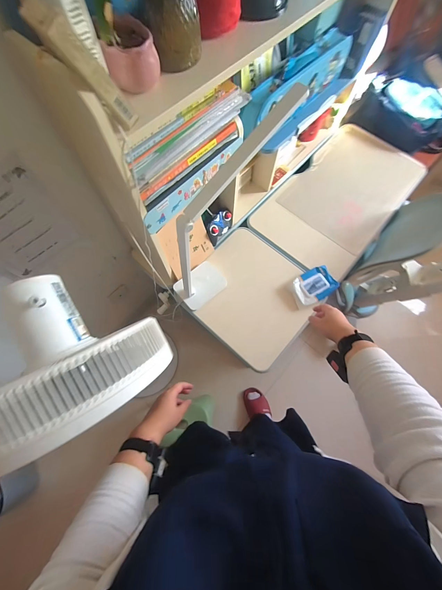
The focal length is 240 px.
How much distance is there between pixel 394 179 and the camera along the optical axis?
1130mm

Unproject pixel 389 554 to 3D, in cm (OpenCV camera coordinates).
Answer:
(12.0, 18.4, 17.4)

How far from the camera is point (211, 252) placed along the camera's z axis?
3.047ft

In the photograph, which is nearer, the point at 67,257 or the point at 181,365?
the point at 67,257

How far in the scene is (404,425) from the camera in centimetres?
31.8

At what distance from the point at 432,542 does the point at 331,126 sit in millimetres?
1444

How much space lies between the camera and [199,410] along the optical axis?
1099mm

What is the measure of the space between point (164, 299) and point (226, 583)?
823mm

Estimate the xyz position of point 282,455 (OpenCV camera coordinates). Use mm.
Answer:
(73, 191, 291)

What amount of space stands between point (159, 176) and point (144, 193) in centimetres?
4.6

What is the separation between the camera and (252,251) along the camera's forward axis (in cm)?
86.7

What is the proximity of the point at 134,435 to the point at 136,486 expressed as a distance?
9.0cm

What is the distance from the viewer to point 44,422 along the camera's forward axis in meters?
0.299

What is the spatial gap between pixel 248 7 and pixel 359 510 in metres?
0.875

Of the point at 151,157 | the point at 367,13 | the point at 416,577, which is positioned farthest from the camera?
the point at 367,13

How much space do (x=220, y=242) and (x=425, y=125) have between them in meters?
1.086

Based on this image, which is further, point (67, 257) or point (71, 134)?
point (67, 257)

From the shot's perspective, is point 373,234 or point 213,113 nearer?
point 213,113

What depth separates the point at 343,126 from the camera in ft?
3.891

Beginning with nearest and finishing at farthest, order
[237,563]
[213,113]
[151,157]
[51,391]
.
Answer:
[237,563]
[51,391]
[151,157]
[213,113]

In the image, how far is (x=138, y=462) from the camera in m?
0.419

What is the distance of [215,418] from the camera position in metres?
1.248

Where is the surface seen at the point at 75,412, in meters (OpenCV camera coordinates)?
(-0.184, 0.149, 0.309)
